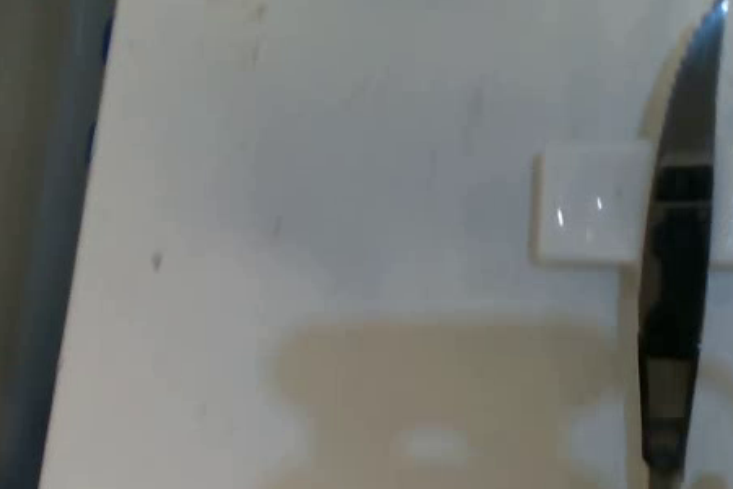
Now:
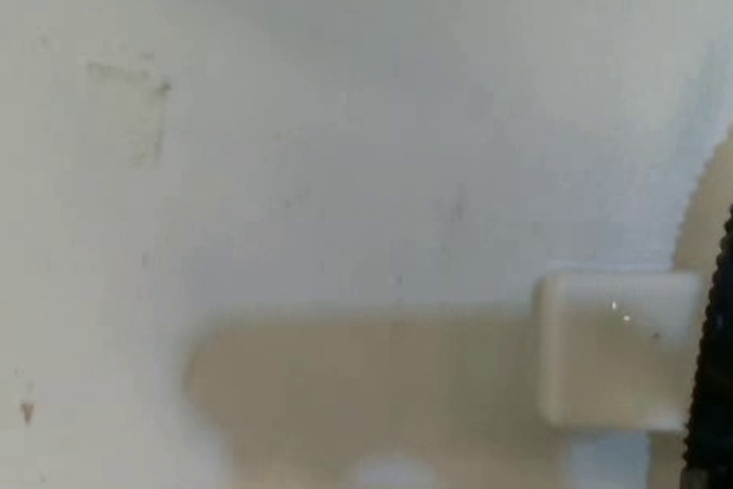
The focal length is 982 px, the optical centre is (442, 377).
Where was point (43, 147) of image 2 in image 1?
[169, 55]
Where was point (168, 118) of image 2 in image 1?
[262, 32]
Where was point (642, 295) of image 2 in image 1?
[610, 162]
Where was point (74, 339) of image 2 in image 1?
[190, 202]
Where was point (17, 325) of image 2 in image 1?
[149, 190]
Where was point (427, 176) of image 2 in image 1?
[455, 76]
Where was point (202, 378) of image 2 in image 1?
[285, 231]
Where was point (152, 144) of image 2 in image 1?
[250, 52]
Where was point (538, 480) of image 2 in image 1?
[533, 308]
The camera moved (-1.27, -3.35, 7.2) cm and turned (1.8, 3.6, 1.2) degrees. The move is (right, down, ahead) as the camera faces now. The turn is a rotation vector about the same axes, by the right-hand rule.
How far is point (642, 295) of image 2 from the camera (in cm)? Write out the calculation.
Same point in image 1: (610, 162)
Lens distortion: small
With the camera's turn undone = (610, 162) rotated by (-1.8, -3.6, -1.2) degrees = (542, 193)
Shift in y = 193 - 295 = -102 px
Pixels from centre = 193 - 377 = -184 px
Depth = (focal length * move down - pixels from centre * move ahead) / shift = (982 * (-3.35) - (-184) * 7.2) / (-102) = (-3289.7 - (-1324.8)) / (-102) = -1964.9 / (-102) = 19.3 cm
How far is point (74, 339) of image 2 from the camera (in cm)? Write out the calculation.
Same point in image 1: (190, 202)
Lens distortion: small
With the camera's turn undone = (190, 202) rotated by (-1.8, -3.6, -1.2) degrees = (121, 237)
Shift in y = 237 - 339 = -102 px
Pixels from centre = 237 - 377 = -140 px
Depth = (focal length * move down - pixels from centre * move ahead) / shift = (982 * (-3.35) - (-140) * 7.2) / (-102) = (-3289.7 - (-1008)) / (-102) = -2281.7 / (-102) = 22.4 cm
